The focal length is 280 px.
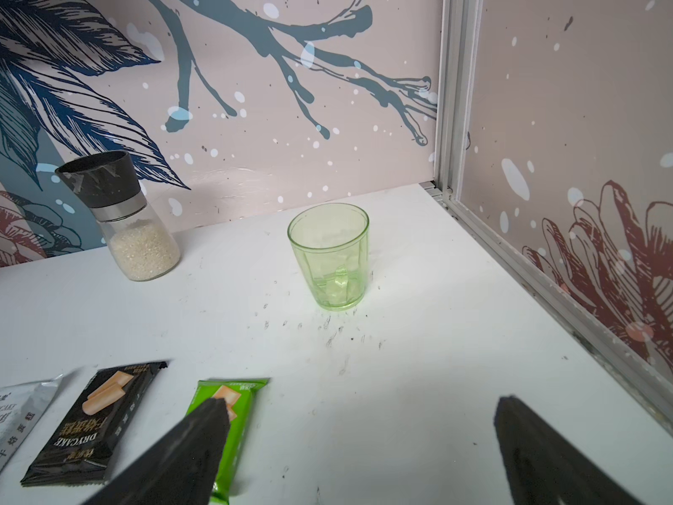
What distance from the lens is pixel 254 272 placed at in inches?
13.67

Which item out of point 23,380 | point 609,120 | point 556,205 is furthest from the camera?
point 556,205

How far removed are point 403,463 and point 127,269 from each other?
35.1 centimetres

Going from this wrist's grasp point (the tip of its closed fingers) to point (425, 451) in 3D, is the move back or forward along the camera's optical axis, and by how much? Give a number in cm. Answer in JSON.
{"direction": "forward", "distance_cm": 8.6}

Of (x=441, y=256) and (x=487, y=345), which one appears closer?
(x=487, y=345)

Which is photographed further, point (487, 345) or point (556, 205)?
point (556, 205)

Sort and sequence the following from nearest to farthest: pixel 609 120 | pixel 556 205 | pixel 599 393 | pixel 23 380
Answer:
1. pixel 599 393
2. pixel 609 120
3. pixel 23 380
4. pixel 556 205

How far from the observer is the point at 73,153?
42.5 centimetres

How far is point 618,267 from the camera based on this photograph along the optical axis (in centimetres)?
25.5

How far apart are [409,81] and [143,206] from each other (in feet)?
1.350

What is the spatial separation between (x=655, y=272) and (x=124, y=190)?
51.9 centimetres

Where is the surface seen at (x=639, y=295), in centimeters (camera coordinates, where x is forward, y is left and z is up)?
(23.9, -28.0, -3.7)

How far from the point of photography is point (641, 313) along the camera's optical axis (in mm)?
240

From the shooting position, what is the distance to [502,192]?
1.314 ft

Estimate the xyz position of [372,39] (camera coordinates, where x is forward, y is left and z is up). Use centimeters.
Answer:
(41.1, -5.4, 29.2)

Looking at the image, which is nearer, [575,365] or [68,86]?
[575,365]

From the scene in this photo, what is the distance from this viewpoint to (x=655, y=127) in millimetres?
205

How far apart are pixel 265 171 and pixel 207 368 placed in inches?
12.21

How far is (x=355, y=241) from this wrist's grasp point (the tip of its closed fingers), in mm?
155

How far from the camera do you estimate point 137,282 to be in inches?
14.37

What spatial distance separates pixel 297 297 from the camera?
1.002ft

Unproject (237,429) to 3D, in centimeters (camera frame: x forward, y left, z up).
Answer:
(19.4, 6.4, -10.9)

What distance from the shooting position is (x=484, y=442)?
17.9cm

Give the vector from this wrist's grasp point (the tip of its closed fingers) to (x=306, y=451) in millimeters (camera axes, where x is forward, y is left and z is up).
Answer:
(96, 28, -73)

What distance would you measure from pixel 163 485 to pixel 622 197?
1.199 ft

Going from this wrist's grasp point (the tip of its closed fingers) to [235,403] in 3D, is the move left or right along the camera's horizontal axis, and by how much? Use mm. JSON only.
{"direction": "left", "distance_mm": 79}

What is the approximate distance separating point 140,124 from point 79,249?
8.91 inches
